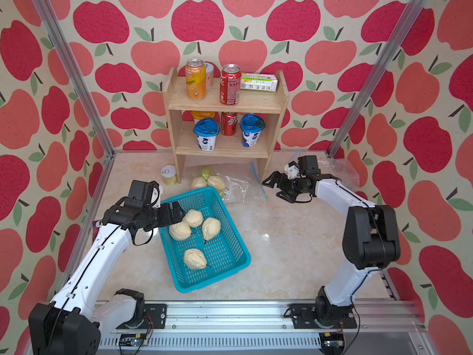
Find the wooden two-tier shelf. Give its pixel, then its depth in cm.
(229, 147), 95.5 cm
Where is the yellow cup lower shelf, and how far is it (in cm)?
(197, 115), 93.2 cm
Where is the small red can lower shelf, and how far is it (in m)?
(228, 120), 0.922 m
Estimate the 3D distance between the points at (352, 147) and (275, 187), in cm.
42.8
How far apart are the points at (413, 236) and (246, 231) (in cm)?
55.3
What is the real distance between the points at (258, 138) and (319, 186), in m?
0.338
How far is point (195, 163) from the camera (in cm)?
118.3
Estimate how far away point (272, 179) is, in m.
0.869
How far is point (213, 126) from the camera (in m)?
0.886
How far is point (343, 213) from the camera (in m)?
0.578
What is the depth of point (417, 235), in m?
0.756
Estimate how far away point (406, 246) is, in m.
0.786
